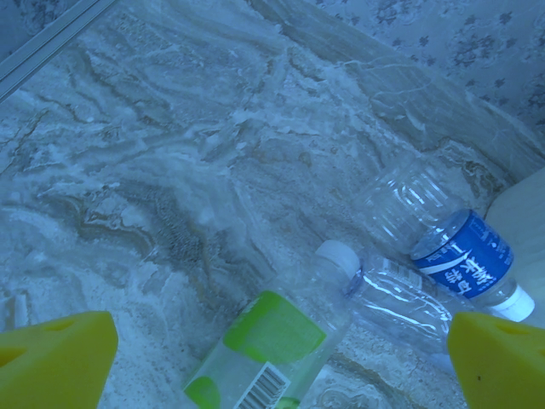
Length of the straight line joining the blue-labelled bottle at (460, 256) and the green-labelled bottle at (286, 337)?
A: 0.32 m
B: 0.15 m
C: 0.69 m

B

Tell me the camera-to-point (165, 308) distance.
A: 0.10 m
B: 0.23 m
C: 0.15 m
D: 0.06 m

B

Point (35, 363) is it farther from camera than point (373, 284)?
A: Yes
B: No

B

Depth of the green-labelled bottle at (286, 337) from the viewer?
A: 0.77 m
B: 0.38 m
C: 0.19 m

C

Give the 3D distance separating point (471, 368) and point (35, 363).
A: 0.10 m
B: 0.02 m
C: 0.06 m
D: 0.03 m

A

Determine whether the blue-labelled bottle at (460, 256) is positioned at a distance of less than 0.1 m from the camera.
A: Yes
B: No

B

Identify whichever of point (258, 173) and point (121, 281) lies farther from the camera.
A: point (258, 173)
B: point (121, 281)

A

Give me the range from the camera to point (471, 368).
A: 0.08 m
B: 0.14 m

A

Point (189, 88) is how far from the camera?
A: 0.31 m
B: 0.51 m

A

